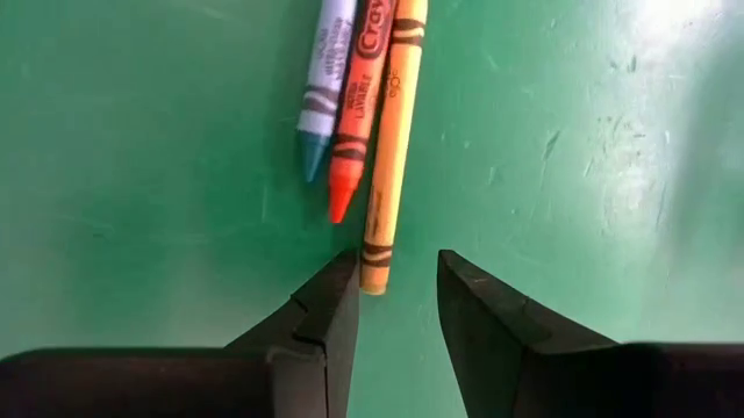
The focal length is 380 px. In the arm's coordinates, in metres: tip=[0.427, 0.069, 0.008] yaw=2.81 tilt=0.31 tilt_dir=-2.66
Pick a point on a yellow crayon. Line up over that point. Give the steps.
Yellow crayon: at (392, 139)
Going straight down, the gripper lands at: (398, 261)
Offset right in the image ~ -0.005 m
Offset up in the image ~ 0.037 m
Image right, in the arm's axes = (cos(yaw), sin(yaw)) = (cos(2.81), sin(2.81)) = (-0.946, 0.326)
Image up, in the arm's axes = (-sin(yaw), cos(yaw)) = (-0.326, -0.946)
Move = offset right * image right + offset up * image up = -0.005 * (-0.946, 0.326) + 0.037 * (-0.326, -0.946) = (-0.007, -0.037) m
Goal = tip + move = (0.427, 0.069) + (-0.007, -0.037) = (0.420, 0.032) m
Length of the move = sqrt((-0.007)**2 + (-0.037)**2) = 0.038 m
Already lined up (within 0.02 m)? 0.038 >= 0.02, so no
